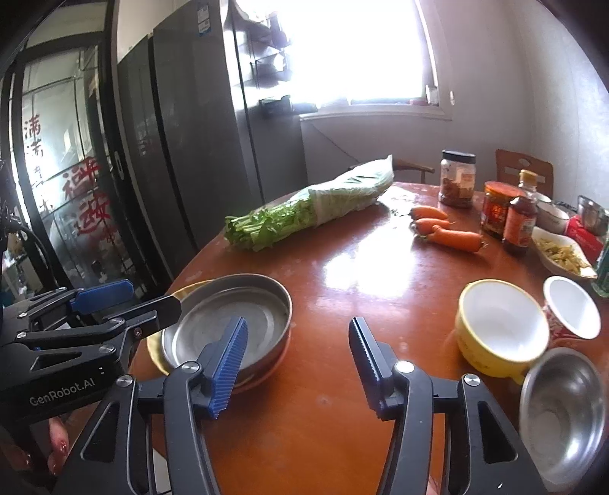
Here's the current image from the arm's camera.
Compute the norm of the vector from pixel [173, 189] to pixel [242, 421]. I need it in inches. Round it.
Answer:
approximately 48 inches
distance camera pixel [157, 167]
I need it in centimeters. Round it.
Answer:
approximately 105 centimeters
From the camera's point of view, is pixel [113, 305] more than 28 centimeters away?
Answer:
no
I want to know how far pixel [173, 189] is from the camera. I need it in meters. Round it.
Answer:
approximately 1.08 meters
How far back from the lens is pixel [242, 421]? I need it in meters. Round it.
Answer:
approximately 0.17 meters
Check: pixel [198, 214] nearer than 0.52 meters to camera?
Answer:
no
